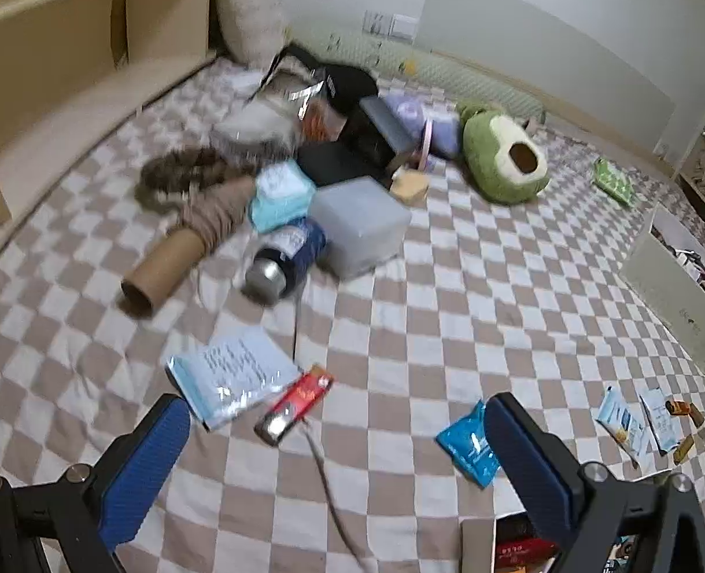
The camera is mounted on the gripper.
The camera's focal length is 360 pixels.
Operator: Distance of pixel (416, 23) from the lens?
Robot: 922 millimetres
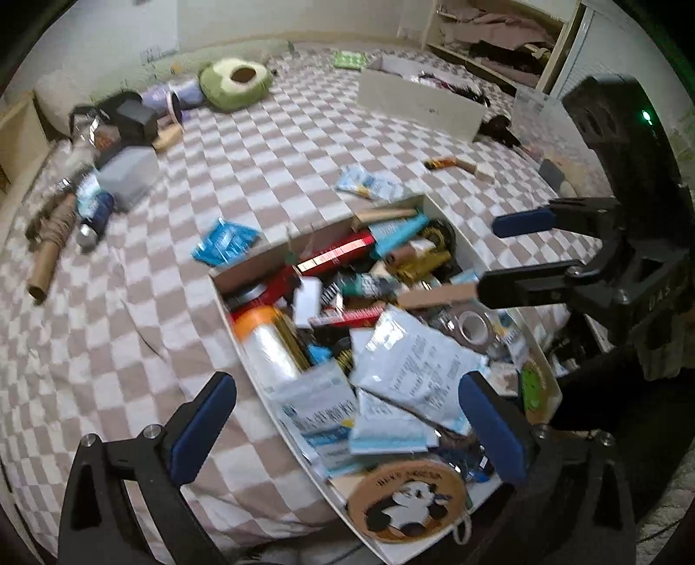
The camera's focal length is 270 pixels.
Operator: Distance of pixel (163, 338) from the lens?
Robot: 230 millimetres
